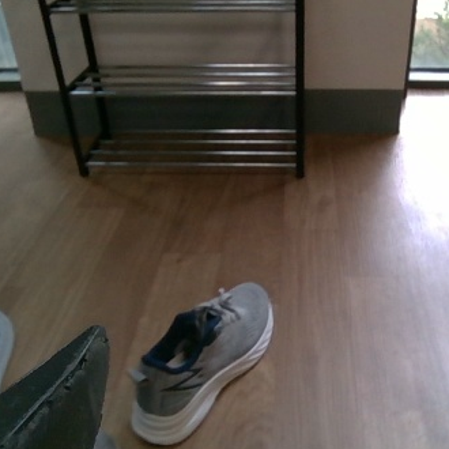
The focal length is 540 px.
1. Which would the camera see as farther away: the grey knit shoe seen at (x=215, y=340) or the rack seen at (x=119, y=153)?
The rack.
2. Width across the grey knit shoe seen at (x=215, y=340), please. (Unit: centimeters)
About 9.7 centimeters.
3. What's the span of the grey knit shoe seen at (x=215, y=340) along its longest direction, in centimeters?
About 24.3 centimeters.
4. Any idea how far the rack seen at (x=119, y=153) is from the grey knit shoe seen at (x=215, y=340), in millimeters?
About 729 millimeters.
